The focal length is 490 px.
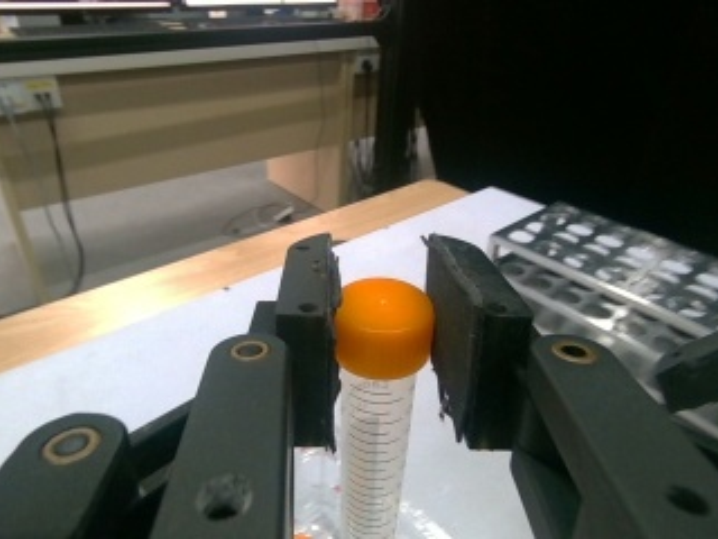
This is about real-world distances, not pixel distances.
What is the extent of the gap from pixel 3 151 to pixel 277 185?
1.283m

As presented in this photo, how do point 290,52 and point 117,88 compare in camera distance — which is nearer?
point 117,88

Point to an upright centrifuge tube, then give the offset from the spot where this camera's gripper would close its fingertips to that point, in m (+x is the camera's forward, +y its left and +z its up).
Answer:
(380, 416), offset (-0.004, -0.001, -0.027)

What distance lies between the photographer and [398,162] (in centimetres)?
160.7

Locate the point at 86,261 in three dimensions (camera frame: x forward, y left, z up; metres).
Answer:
(1.678, 0.978, 0.028)

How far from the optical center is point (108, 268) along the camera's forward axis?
1654 millimetres

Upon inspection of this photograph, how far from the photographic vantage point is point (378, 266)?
47.2cm

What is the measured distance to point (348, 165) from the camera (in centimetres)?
189.2

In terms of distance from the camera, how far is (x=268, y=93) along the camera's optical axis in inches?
62.37

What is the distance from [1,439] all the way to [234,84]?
4.647 feet

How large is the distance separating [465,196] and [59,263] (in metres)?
1.533

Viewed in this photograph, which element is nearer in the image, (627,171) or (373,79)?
(627,171)

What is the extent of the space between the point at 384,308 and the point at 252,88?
5.254 feet

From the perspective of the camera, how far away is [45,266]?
5.202 ft

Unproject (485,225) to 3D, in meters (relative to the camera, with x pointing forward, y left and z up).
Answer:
(0.558, -0.142, 0.049)

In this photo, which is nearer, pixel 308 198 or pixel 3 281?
pixel 3 281

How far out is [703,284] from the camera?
0.336 m

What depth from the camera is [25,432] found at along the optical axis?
0.920ft
